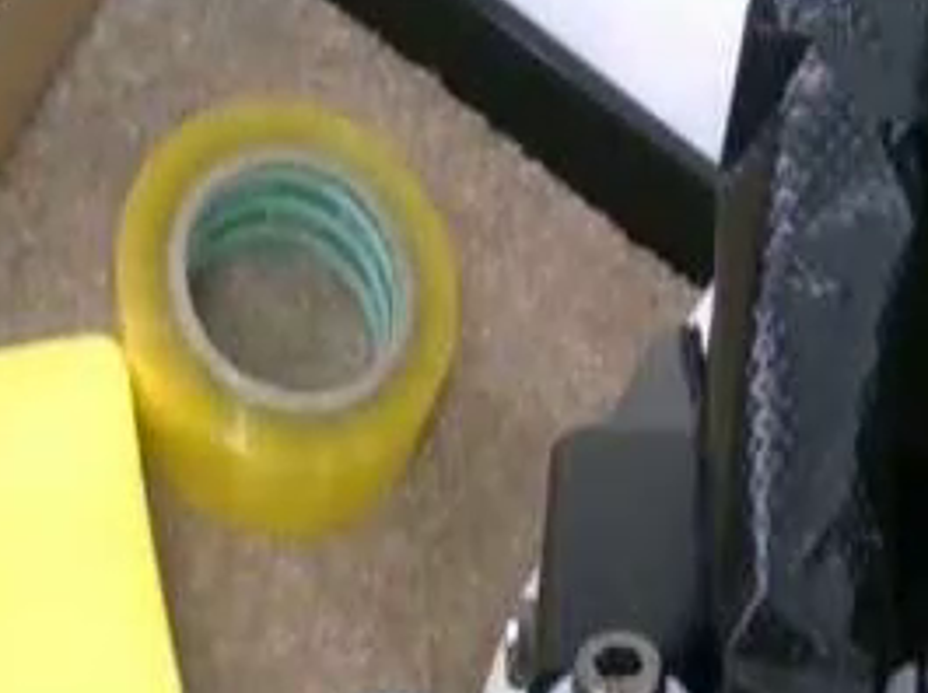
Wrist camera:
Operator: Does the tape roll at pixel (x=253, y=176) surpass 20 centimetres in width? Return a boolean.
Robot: false
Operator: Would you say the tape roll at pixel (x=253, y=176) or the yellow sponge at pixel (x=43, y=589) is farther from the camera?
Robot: tape roll
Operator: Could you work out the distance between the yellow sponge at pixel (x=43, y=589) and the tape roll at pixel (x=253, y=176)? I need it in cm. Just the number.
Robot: 13.7
